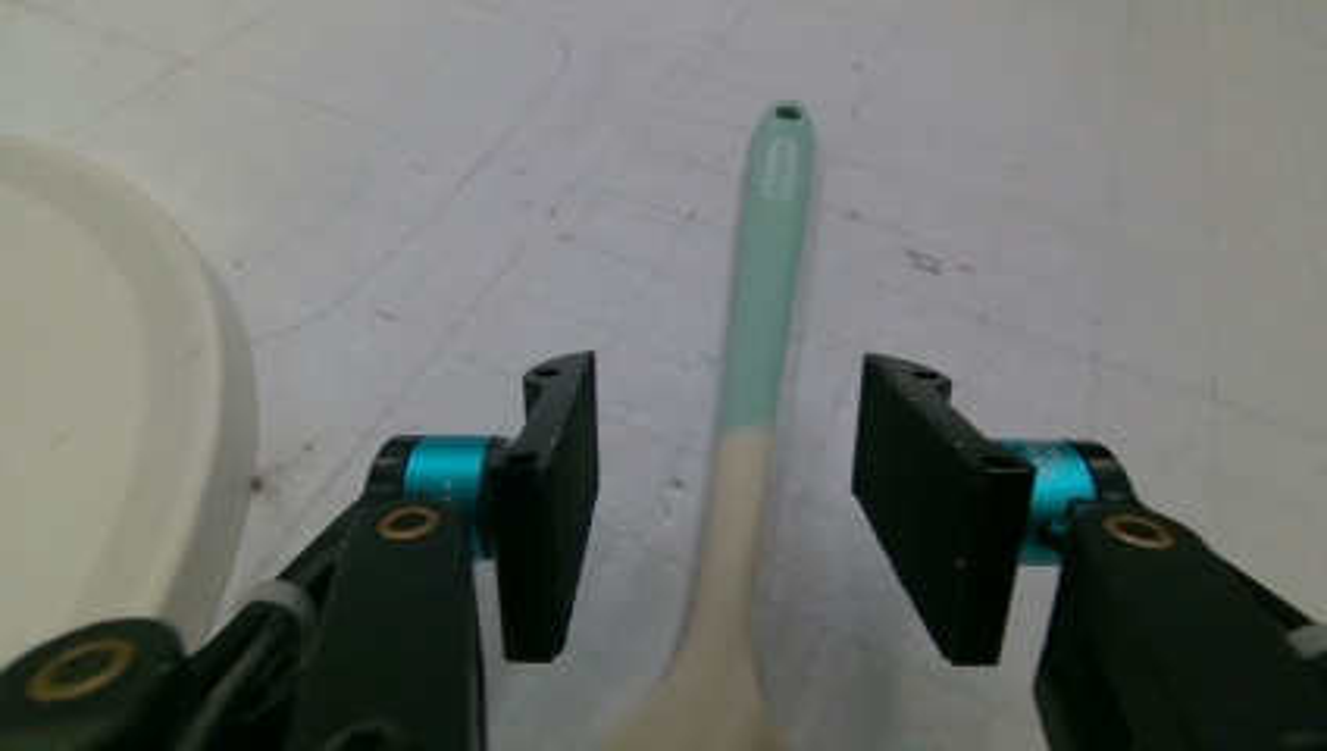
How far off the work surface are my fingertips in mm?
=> 16 mm
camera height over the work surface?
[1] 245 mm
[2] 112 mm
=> [2] 112 mm
